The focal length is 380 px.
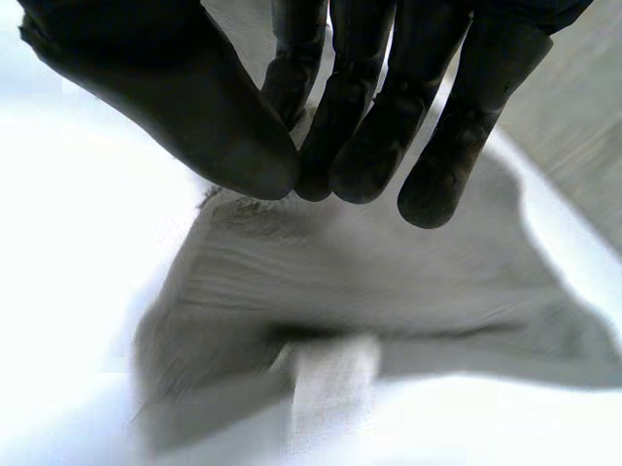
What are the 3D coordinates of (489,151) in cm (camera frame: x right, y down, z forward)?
(28.0, -12.0, 58.7)

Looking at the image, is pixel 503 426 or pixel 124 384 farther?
pixel 503 426

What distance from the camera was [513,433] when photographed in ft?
0.841

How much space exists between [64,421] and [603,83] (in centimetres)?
73.4

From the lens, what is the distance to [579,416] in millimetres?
290

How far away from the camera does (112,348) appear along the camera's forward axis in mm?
193

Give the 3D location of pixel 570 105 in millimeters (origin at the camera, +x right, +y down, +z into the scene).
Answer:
(412, -195, 593)

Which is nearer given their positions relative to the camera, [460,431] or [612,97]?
[460,431]

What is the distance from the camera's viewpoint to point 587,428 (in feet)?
0.937

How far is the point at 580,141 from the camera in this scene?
1.911ft

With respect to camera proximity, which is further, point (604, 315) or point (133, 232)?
point (604, 315)

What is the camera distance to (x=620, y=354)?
363 mm

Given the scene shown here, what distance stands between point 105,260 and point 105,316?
3.4cm

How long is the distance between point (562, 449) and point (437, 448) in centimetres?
10.8

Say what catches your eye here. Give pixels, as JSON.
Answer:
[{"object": "towel", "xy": [369, 282]}]

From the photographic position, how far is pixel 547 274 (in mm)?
407

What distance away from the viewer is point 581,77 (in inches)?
22.84

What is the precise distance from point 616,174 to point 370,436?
563mm
